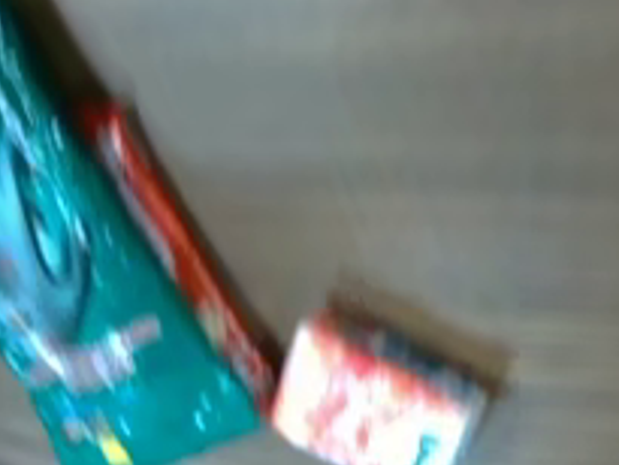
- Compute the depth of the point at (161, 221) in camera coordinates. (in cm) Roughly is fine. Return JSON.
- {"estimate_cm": 39}
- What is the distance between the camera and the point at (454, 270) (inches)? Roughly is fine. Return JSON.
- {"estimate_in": 14}
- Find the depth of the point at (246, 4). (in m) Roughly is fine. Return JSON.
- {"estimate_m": 0.35}
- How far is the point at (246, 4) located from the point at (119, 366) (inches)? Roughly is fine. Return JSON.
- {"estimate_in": 7}
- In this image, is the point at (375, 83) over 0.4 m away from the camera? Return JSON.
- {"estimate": false}
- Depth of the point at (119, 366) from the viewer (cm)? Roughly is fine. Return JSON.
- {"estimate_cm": 42}
